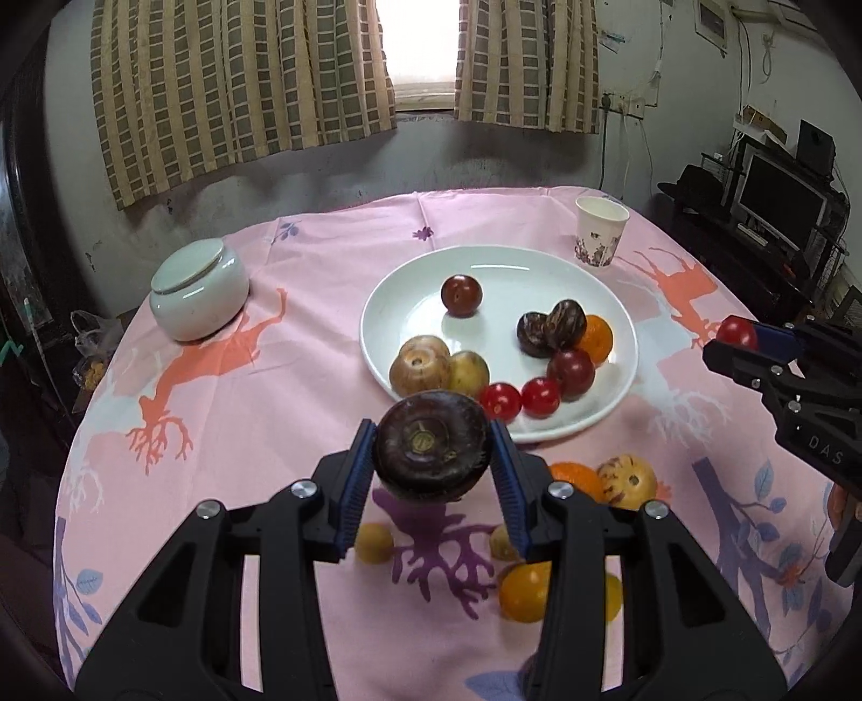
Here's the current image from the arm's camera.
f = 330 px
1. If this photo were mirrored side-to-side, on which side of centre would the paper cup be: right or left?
left
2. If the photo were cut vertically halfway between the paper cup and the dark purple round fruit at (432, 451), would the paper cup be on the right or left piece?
right
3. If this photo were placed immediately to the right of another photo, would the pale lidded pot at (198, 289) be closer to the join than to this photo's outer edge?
yes
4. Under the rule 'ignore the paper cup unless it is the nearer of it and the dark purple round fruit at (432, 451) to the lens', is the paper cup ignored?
yes
